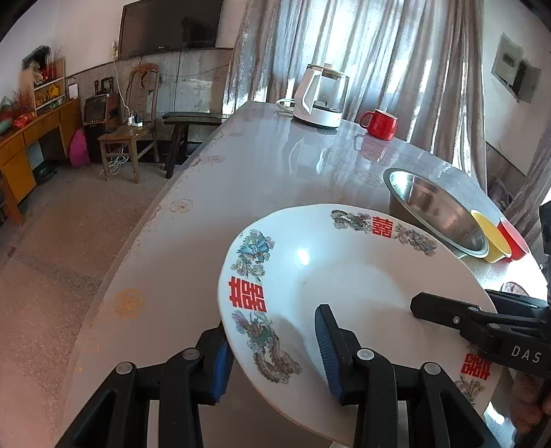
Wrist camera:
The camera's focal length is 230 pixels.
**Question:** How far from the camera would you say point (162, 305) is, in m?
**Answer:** 0.14 m.

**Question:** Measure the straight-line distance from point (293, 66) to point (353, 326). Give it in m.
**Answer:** 1.83 m.

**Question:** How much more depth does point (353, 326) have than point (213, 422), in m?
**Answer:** 0.04 m.

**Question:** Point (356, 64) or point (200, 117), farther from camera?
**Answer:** Point (200, 117).

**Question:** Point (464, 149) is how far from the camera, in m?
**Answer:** 1.39 m.

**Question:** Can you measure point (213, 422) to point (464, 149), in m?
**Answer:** 2.23 m.

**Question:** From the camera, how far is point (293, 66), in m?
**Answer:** 1.44 m.

